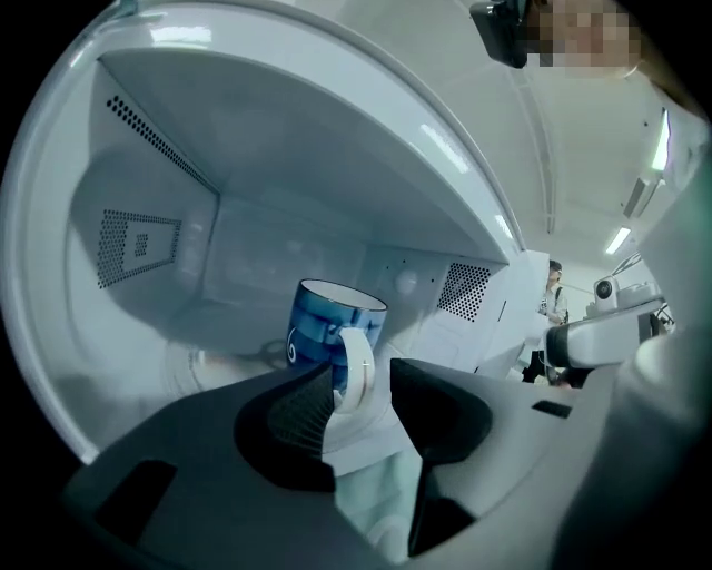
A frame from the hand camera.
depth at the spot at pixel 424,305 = 196 mm
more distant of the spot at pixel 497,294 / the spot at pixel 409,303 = the spot at pixel 409,303
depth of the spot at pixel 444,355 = 163 mm
